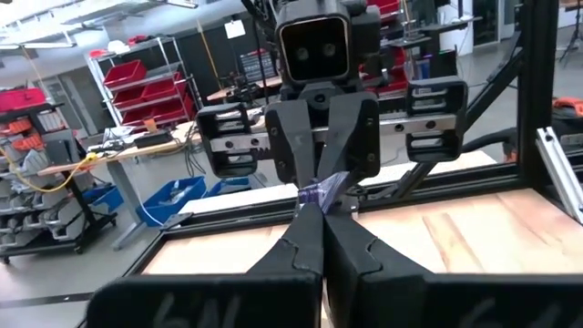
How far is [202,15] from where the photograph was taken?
4.334 m

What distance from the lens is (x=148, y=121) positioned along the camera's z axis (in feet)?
8.228

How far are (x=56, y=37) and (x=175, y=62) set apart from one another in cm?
175.6

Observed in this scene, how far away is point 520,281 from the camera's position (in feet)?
0.114

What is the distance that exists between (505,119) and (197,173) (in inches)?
127.06

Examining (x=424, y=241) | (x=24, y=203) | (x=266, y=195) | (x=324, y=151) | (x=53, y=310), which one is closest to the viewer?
(x=324, y=151)

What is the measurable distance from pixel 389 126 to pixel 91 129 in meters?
5.307

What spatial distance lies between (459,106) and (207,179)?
309.2cm

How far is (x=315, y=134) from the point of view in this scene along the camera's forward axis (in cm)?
19.1

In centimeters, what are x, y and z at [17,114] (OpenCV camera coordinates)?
(-204.2, -38.8, 216.1)

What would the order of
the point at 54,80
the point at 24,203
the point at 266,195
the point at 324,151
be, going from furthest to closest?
the point at 54,80
the point at 24,203
the point at 266,195
the point at 324,151

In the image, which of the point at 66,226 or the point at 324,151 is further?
the point at 66,226

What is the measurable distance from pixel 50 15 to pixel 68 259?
3.766m

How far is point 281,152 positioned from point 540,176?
0.520 metres

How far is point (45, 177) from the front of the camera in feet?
7.330

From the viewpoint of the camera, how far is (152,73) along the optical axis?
4.274 m

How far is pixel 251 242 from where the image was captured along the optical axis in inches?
22.17

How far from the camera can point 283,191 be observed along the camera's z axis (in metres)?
0.711

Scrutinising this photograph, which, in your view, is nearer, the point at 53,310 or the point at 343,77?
the point at 343,77

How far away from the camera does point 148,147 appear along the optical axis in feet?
6.665

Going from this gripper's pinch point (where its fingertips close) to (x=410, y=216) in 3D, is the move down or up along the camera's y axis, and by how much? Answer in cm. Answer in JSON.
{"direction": "down", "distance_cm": 6.9}

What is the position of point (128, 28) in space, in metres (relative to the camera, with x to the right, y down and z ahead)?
(-2.504, -2.096, 4.436)

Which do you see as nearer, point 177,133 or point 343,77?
point 343,77

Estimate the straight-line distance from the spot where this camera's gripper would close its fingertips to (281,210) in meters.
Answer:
0.520

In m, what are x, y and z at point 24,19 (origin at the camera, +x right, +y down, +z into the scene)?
(-3.762, -2.053, 4.089)

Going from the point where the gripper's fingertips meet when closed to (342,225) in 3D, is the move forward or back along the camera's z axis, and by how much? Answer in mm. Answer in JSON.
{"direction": "back", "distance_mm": 26}

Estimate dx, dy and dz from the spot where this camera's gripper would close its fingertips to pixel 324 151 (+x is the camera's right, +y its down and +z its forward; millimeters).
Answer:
(6, -27, 48)
